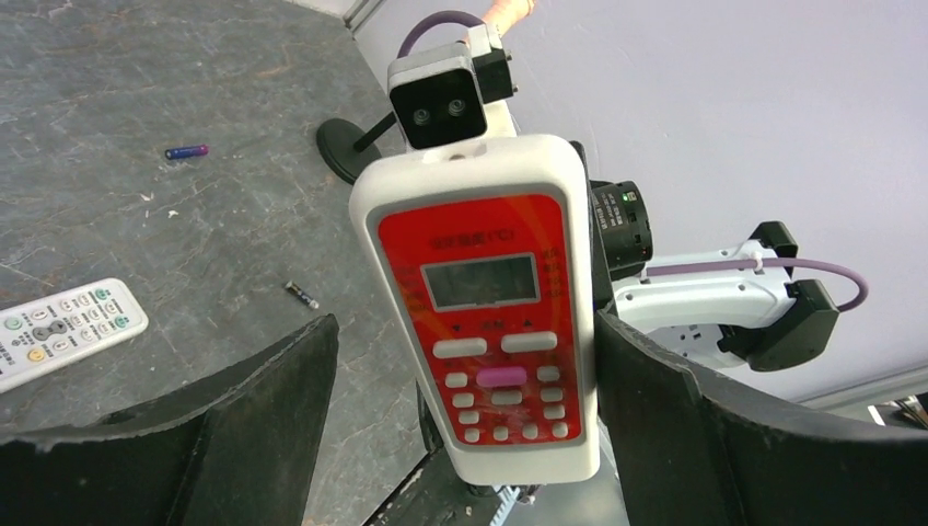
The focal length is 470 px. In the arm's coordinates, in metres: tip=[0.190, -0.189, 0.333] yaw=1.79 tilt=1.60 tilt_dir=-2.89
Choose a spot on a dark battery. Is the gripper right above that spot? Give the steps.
Dark battery: pixel (300, 294)
Where the gripper would land: (113, 522)
Offset right in the picture ≈ 0.074 m
Offset up in the picture ≈ 0.240 m
Picture right, in the arm's axes = (cos(yaw), sin(yaw)) = (cos(1.79), sin(1.79)) = (-0.217, 0.976)
Picture up, in the arm's axes = (-sin(yaw), cos(yaw)) = (-0.976, -0.217)
Move = offset right · picture right + offset up · picture up = 0.074 · (-0.217, 0.976) + 0.240 · (-0.976, -0.217) = (-0.250, 0.020) m
Goal = tip + move = (0.190, -0.189) + (-0.250, 0.020) = (-0.060, -0.169) m
Length of the move = √((-0.250)² + 0.020²) = 0.251 m
Lined up (within 0.02 m)? 0.251 ≥ 0.02, so no
